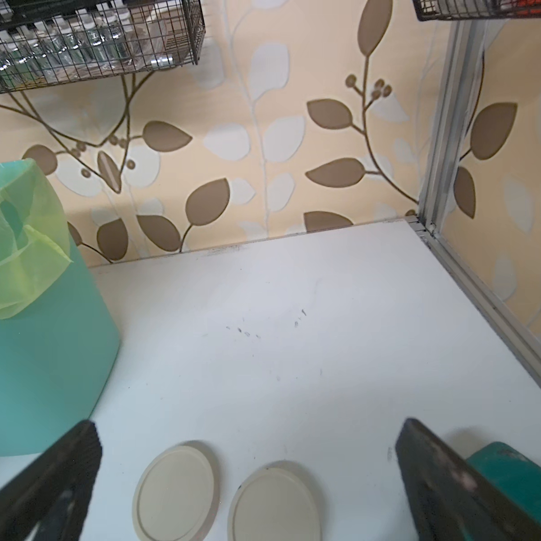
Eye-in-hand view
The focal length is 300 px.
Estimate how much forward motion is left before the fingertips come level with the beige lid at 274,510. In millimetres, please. 90
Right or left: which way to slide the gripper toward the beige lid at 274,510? right
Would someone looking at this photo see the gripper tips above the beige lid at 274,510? yes
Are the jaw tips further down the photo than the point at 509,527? no
